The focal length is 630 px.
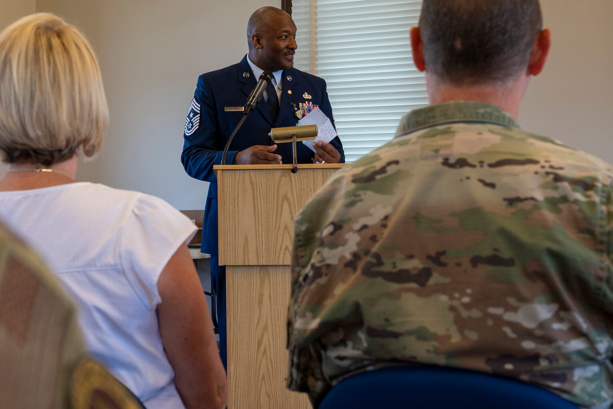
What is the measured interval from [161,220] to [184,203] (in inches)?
133

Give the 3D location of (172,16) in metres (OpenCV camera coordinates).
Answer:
(-0.95, -1.34, 4.44)

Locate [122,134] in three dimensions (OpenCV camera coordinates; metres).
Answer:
(-1.34, -0.51, 4.54)

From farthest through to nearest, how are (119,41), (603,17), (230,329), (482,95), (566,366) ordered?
1. (119,41)
2. (603,17)
3. (230,329)
4. (482,95)
5. (566,366)

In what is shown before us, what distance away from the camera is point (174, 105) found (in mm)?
4450

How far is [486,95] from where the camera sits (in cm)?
110

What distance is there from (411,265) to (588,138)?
3347mm

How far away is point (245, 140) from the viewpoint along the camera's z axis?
3027mm

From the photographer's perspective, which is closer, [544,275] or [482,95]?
[544,275]

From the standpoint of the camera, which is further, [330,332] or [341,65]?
[341,65]

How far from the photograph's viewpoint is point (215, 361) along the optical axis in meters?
1.18

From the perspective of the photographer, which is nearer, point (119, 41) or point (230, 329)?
point (230, 329)

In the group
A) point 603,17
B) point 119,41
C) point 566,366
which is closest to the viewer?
point 566,366

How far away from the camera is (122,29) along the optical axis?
4.54 meters

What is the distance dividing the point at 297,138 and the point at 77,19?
9.79 ft

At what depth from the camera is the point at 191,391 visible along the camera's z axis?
1.16 meters

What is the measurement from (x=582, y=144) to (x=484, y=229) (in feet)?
10.9

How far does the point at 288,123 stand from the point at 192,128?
471mm

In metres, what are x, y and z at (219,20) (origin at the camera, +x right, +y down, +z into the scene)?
(-0.61, -1.28, 4.35)

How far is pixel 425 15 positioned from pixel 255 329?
1414mm

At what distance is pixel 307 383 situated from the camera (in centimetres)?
112

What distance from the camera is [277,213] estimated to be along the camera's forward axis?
2262 millimetres

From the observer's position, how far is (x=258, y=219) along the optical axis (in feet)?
7.43
